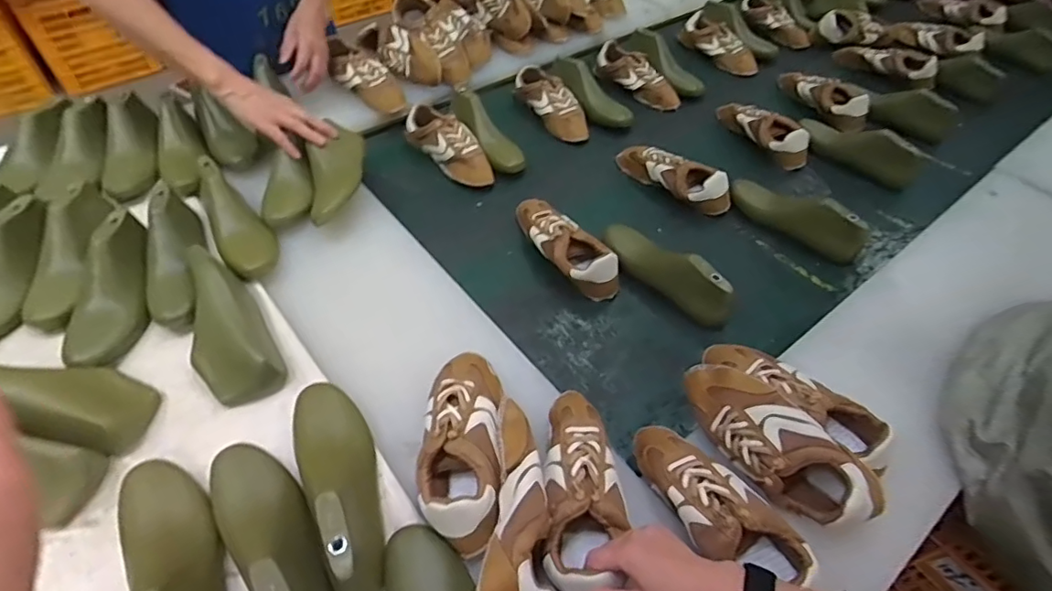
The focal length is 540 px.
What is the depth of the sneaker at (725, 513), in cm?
58.7
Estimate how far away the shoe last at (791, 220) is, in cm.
96.3
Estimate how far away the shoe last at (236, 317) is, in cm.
70.3
